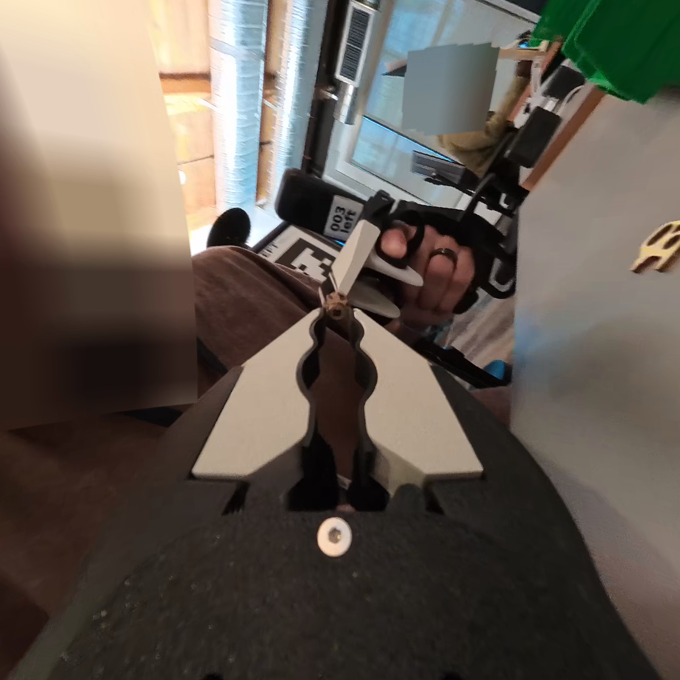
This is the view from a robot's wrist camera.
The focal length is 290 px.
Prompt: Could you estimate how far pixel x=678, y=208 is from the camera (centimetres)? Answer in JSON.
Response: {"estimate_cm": 17.3}

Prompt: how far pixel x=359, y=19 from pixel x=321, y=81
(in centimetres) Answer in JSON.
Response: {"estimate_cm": 75.2}

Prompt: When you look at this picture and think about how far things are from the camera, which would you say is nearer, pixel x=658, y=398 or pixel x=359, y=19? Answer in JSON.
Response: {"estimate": "pixel x=658, y=398"}

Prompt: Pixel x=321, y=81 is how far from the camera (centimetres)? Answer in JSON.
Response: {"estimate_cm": 385.4}

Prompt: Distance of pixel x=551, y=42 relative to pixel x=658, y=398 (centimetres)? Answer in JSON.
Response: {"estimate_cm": 178.0}

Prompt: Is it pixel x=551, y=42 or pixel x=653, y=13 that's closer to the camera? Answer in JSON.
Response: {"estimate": "pixel x=653, y=13"}

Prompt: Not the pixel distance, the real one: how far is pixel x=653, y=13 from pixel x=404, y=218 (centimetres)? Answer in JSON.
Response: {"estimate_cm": 22.4}

